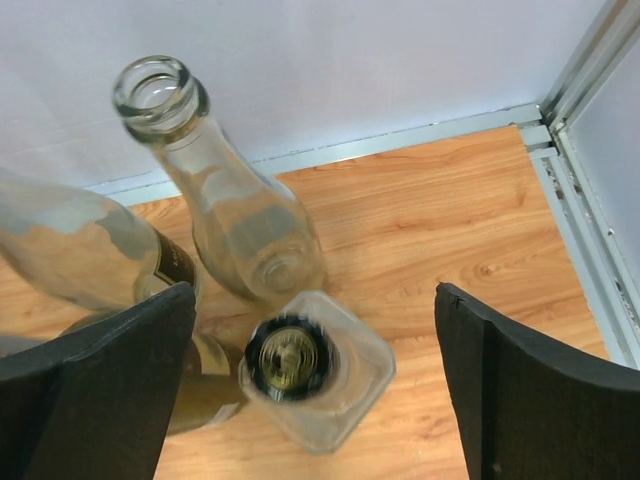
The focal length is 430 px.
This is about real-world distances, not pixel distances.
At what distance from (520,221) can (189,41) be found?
0.345 meters

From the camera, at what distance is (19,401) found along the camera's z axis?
6.7 cm

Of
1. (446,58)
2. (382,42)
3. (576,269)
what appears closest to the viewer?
(382,42)

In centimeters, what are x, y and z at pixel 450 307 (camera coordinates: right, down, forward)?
(4.0, 2.0, 12.9)

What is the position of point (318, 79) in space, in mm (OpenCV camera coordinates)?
(-1, -146, 389)

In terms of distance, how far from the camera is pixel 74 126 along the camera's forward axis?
0.389m

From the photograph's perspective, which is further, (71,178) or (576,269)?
(71,178)

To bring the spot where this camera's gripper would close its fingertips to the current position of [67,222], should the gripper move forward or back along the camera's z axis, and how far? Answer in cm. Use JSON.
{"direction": "forward", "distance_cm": 10.7}

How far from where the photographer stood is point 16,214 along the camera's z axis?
0.230m

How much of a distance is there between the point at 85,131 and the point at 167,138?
11.68 inches

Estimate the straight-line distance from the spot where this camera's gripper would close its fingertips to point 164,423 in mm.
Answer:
60

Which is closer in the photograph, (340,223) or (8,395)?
(8,395)

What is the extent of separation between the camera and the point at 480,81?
43.4 cm

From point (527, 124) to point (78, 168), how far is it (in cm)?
49.3

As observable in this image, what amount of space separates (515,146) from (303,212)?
0.289m

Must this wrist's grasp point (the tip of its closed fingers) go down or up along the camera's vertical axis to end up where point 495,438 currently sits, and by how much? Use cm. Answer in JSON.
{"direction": "down", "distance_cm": 2.6}

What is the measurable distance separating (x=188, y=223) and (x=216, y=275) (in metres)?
0.202

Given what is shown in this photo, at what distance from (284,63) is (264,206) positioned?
0.179 m

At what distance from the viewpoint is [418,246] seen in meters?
0.430

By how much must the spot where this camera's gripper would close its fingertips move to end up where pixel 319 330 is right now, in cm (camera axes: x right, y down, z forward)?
(0.2, 1.1, -1.0)

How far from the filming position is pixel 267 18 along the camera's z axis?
0.318 m

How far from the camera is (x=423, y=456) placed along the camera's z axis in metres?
0.368

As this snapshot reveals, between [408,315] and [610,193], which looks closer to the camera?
[408,315]

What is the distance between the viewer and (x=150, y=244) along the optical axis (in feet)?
1.057

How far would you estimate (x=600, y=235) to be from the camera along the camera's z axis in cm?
43.9

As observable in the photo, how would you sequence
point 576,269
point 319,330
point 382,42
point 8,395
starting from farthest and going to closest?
point 576,269 > point 382,42 > point 319,330 > point 8,395

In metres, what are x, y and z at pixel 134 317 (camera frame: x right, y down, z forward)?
(-0.047, 0.019, 0.109)
